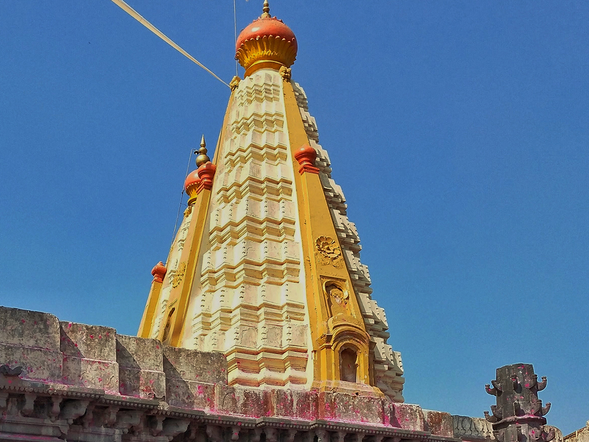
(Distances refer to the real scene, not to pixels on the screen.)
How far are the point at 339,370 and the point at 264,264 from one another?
3.25m

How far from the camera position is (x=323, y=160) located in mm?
23409

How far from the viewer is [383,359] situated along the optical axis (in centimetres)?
1991

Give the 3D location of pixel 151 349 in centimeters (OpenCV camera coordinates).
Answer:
(-256, 228, 1496)

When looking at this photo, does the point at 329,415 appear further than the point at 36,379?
Yes

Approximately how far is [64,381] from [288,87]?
12.8m

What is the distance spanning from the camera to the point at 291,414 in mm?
15982

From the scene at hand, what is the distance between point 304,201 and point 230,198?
217 cm

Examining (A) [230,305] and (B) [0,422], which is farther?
(A) [230,305]

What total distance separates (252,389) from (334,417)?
5.74 feet

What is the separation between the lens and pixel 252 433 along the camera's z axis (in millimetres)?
15609

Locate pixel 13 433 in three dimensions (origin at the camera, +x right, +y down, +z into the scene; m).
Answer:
(-4.33, 3.27, 12.85)

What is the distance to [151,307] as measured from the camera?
28.8 m

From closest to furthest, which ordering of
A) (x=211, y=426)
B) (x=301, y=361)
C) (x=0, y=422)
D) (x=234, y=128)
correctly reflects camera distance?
1. (x=0, y=422)
2. (x=211, y=426)
3. (x=301, y=361)
4. (x=234, y=128)

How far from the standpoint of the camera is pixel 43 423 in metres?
13.2

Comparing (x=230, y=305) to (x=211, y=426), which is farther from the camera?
(x=230, y=305)

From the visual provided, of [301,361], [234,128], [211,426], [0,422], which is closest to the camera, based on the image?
[0,422]

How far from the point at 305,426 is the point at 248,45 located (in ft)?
42.3

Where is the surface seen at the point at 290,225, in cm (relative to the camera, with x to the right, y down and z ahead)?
(-9, 11, 2079)

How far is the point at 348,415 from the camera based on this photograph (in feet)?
54.1

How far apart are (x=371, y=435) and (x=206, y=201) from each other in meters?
9.43

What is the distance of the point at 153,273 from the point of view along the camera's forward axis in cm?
3036

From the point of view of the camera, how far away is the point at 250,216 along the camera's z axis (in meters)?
20.7
